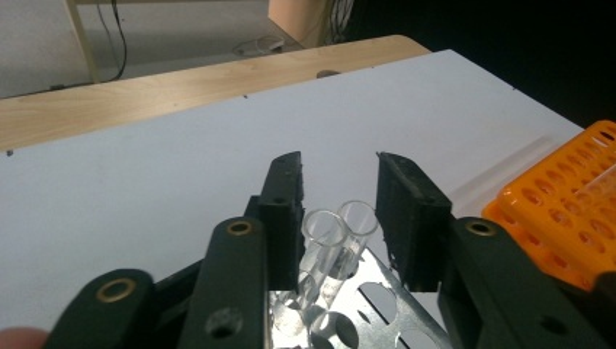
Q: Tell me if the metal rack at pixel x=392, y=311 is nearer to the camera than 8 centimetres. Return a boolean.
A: false
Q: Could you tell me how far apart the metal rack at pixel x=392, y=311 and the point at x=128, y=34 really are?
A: 203.5 centimetres
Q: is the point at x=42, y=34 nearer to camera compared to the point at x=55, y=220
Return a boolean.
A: false
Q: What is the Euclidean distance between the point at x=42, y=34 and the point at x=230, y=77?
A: 183.3 centimetres
